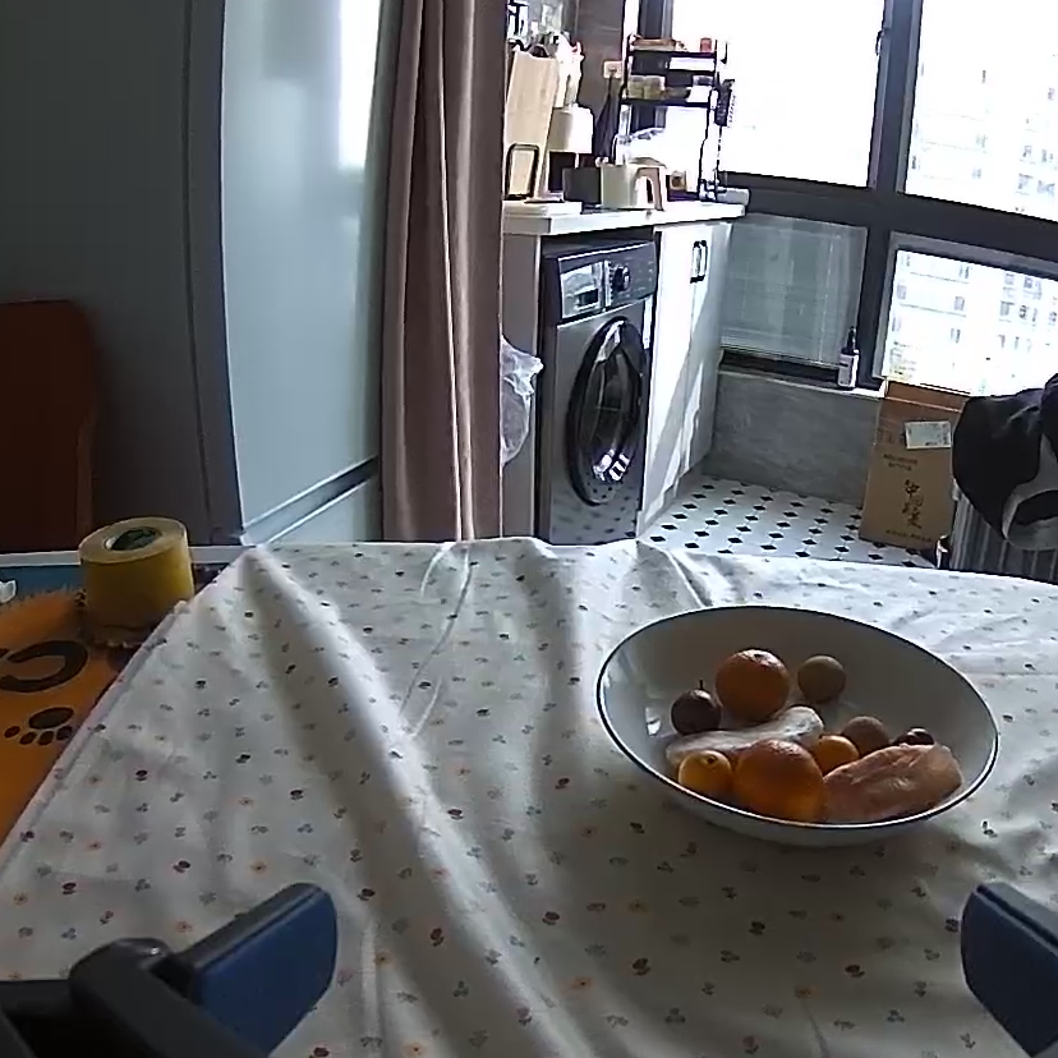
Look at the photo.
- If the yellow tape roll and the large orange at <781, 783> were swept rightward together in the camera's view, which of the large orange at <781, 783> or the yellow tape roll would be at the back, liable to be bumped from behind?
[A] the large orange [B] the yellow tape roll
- B
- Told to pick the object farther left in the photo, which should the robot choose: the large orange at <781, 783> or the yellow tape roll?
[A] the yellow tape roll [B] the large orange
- A
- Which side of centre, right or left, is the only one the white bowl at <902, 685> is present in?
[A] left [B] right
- B
